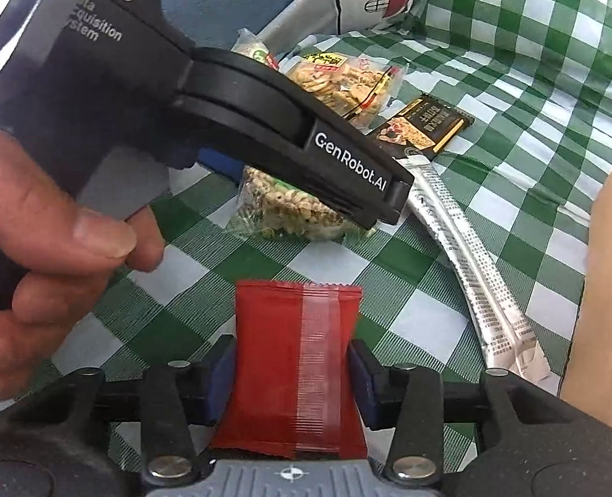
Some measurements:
sensor-to-spot at pixel x=217, y=285 distance (centimeters)	20.5
distance from camera to the spot at pixel x=433, y=307 (centimeters)	20.8
camera-to-spot at pixel x=299, y=81 distance (centimeters)	29.0
the spot at pixel x=35, y=217 depth from viewpoint (centimeters)	7.9
the spot at pixel x=447, y=10 or the spot at pixel x=349, y=68 in front	spot at pixel x=349, y=68
3D distance between the spot at pixel x=447, y=10 and the spot at pixel x=35, y=217 (centimeters)	51.4
viewer distance to the spot at pixel x=32, y=308 (centimeters)	9.3
range the spot at pixel x=299, y=81 to the spot at pixel x=217, y=285 (centimeters)	17.0
